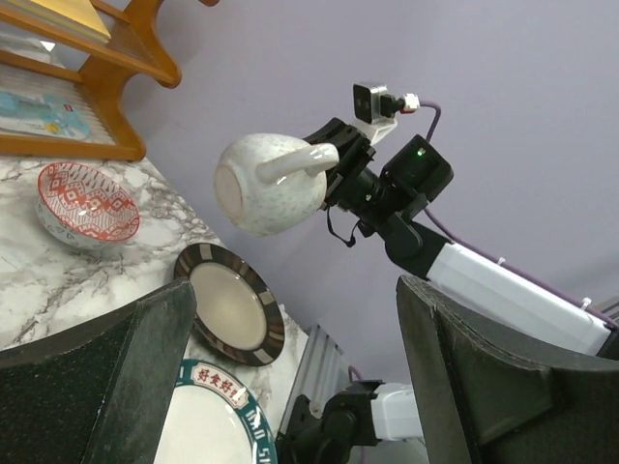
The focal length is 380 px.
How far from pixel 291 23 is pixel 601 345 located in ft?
2.050

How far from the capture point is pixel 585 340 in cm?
36.8

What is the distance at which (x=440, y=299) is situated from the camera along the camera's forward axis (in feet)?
0.368

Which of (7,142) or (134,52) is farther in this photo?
(134,52)

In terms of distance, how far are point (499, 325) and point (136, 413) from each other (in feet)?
0.315

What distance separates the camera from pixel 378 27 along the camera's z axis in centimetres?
61.3

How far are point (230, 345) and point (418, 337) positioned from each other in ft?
1.520

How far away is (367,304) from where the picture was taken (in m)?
0.766

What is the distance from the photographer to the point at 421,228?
1.448ft

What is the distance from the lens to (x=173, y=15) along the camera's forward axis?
2.185 ft

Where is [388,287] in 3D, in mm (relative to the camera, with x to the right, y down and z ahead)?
(148, 99, 746)

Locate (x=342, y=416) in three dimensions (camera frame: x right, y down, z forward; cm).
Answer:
(3.7, 22.1, 46.6)

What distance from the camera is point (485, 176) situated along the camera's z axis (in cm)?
65.1

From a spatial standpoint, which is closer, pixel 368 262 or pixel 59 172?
pixel 59 172

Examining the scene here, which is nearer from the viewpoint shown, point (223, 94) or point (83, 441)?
point (83, 441)

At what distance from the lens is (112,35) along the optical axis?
55.1 centimetres

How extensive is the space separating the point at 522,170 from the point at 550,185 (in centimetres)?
5.3

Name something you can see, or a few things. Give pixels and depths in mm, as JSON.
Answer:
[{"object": "lettered plate", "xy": [208, 416], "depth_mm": 438}]
